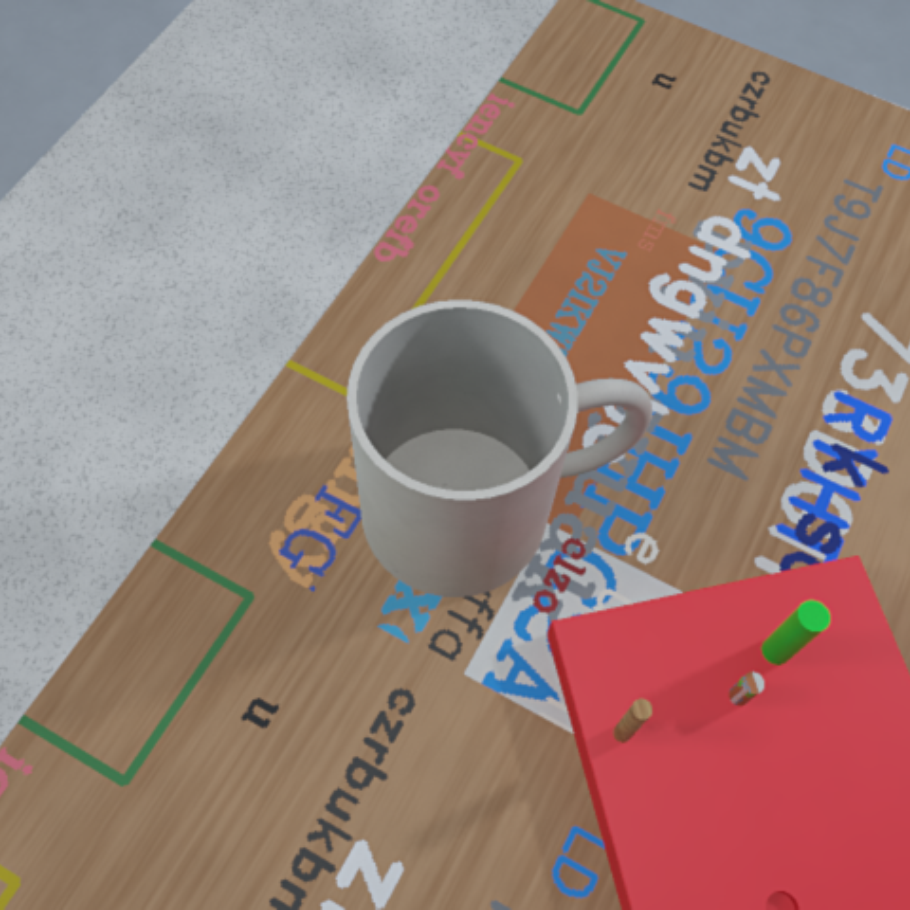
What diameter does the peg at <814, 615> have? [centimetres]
~1.1cm
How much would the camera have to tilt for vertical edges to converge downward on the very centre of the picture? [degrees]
~27°
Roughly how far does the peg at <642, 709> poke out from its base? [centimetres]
~3.7cm
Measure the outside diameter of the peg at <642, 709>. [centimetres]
~0.7cm
